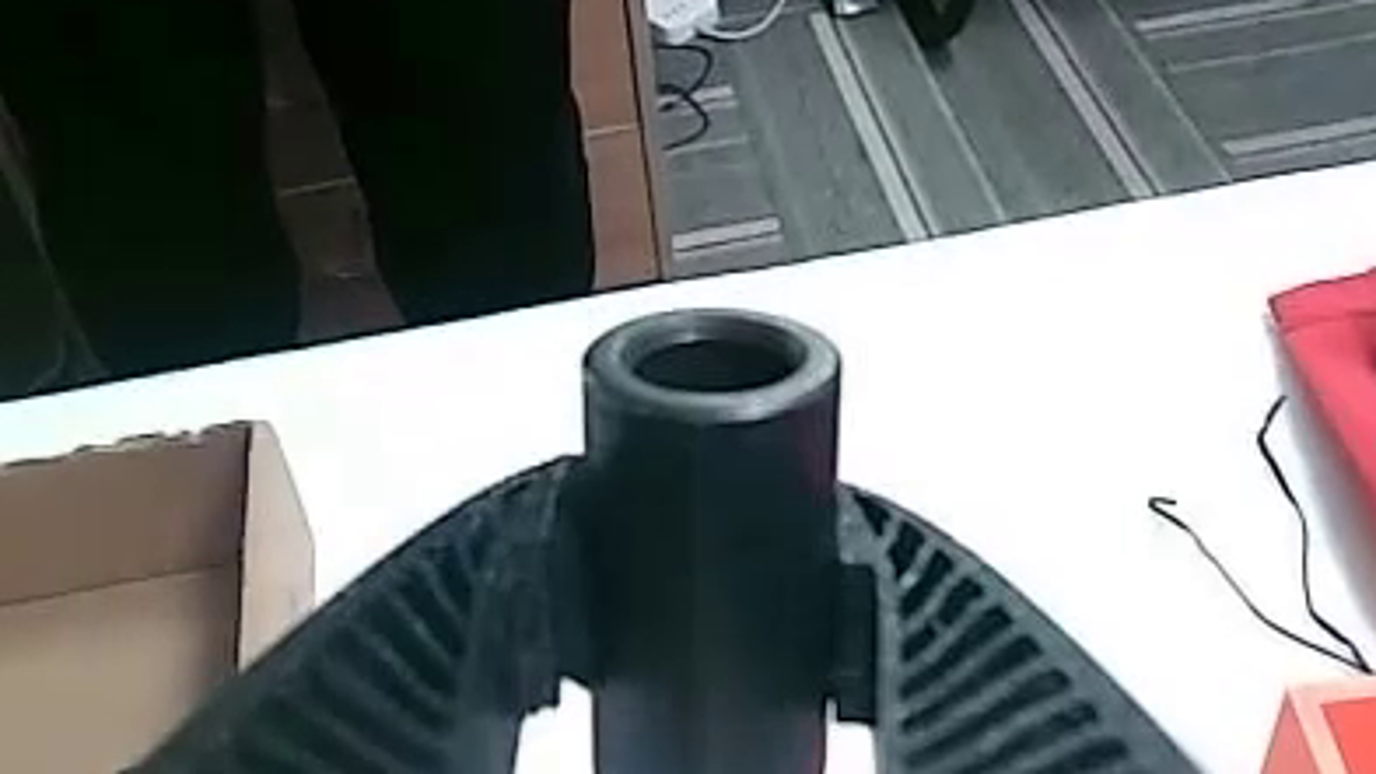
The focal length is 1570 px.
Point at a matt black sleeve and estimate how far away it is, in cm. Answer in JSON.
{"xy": [705, 495], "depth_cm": 12.7}
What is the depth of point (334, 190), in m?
1.237
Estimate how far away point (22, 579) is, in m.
0.407
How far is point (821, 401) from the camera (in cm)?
13.0
